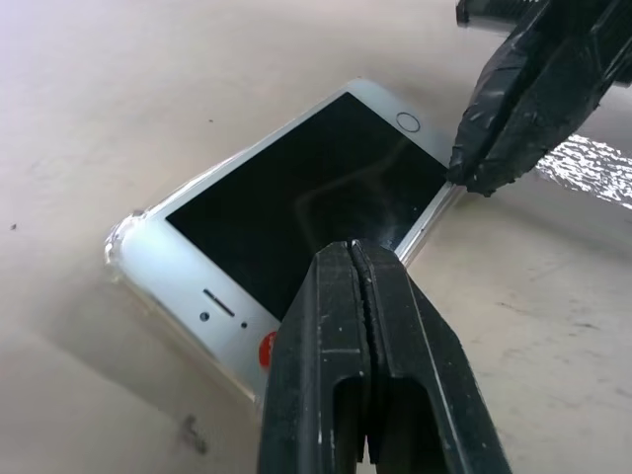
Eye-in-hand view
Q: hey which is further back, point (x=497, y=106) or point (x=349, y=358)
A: point (x=497, y=106)
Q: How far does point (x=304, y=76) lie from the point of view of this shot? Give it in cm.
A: 16.2cm
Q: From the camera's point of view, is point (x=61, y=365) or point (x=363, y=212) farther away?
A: point (x=363, y=212)
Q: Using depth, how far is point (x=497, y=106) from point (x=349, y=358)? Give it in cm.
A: 9.5cm
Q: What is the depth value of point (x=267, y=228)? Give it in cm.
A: 10.4cm
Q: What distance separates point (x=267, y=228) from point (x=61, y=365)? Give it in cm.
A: 5.7cm
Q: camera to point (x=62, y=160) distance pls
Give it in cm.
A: 11.7cm
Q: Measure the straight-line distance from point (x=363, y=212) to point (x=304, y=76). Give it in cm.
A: 7.8cm
